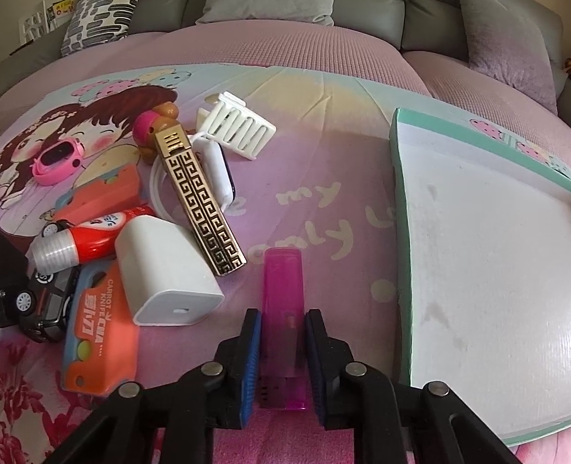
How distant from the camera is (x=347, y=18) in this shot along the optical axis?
2.141ft

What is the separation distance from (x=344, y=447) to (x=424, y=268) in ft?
0.339

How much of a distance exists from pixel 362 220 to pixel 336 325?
70 millimetres

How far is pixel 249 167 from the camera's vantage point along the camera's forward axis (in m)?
0.191

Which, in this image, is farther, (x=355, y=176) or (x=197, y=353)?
(x=355, y=176)

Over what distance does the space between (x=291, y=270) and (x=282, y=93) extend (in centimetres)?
21.1

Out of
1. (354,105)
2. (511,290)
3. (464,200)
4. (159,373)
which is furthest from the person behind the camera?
(354,105)

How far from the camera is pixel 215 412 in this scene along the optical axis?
62 millimetres

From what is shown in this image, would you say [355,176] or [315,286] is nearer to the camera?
[315,286]

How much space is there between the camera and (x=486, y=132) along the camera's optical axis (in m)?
0.264

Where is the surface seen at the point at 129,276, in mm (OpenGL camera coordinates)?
(-64, -18, -99)

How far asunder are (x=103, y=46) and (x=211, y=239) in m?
1.018

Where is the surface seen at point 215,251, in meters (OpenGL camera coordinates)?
(-0.033, -0.009, -0.126)

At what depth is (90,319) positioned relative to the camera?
3.85 inches

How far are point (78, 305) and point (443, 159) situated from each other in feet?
0.911

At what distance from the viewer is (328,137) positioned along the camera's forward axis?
0.711 ft

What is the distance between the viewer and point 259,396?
0.097 meters

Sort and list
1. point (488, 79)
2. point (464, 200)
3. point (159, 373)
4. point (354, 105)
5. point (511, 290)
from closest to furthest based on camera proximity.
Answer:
point (159, 373), point (511, 290), point (464, 200), point (354, 105), point (488, 79)

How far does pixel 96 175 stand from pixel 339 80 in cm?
29.2

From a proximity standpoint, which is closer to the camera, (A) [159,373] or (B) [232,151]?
(A) [159,373]

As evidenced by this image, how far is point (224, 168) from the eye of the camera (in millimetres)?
145

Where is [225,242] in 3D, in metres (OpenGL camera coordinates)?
(-0.028, -0.005, -0.127)

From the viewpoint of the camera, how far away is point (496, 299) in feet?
0.418
